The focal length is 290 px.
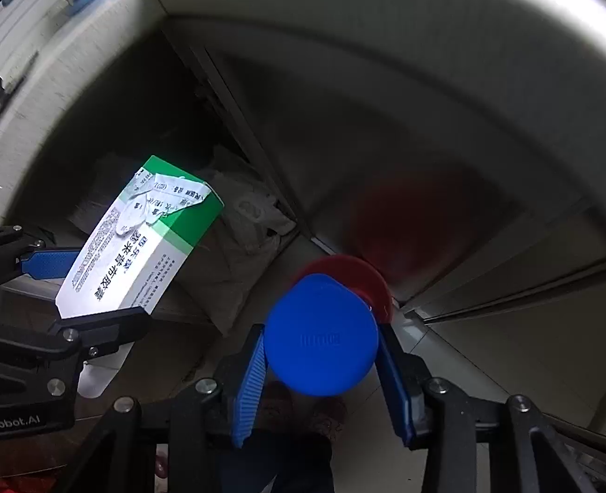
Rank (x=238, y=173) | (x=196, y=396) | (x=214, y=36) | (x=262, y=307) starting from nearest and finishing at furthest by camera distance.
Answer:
(x=196, y=396)
(x=214, y=36)
(x=238, y=173)
(x=262, y=307)

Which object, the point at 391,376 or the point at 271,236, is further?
the point at 271,236

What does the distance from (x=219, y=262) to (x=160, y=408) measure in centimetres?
61.9

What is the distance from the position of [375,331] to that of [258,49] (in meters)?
0.148

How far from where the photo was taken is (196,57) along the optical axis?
195mm

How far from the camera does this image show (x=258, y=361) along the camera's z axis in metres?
0.090

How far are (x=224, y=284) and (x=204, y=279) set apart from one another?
0.053 meters

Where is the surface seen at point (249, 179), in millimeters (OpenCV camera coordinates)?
(-109, -135, 561)

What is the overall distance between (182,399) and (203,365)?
0.797 m

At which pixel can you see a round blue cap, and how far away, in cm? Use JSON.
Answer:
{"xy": [322, 334], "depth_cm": 9.6}

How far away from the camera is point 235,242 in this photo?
0.648 meters

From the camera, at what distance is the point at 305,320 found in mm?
98

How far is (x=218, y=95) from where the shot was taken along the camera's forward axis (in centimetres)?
26.5

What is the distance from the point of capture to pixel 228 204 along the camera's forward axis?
571 millimetres

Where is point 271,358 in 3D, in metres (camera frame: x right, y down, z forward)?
(-0.011, 0.039, 0.094)

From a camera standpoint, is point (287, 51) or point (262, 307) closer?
point (287, 51)

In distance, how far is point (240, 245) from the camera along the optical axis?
648mm

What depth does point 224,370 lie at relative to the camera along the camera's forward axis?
0.079 meters

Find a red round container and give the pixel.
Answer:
[361, 273]
